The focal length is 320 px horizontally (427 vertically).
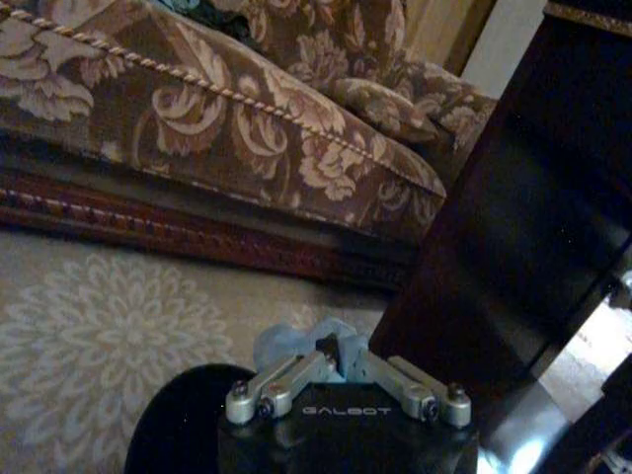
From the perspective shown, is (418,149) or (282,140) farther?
(418,149)

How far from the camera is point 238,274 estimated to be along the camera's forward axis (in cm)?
97.9

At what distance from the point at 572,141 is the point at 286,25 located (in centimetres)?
101.6

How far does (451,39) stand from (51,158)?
3169 millimetres

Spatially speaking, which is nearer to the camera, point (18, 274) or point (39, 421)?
point (39, 421)

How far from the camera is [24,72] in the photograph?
498 mm

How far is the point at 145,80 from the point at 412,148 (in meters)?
0.906

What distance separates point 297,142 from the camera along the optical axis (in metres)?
0.764

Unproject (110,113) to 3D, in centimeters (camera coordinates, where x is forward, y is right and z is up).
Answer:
(56.7, -37.4, 16.9)

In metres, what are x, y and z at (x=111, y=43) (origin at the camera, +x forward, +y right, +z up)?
(0.542, -0.356, 0.250)

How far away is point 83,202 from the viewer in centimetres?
68.7

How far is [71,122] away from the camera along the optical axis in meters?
0.545

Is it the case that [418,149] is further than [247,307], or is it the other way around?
[418,149]

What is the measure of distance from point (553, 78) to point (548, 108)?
36 mm

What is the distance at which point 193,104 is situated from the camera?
2.060 feet

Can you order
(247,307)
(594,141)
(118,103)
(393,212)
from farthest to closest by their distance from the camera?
(393,212), (247,307), (118,103), (594,141)

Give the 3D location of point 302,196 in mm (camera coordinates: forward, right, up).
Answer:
(812, -44, 83)

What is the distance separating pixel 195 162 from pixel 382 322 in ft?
1.601

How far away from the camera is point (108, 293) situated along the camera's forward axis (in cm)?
73.8

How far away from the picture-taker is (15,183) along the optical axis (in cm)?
61.9

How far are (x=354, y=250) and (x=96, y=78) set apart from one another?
800 mm

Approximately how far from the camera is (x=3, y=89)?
0.495 metres

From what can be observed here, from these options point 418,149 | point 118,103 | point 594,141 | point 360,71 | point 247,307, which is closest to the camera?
point 594,141
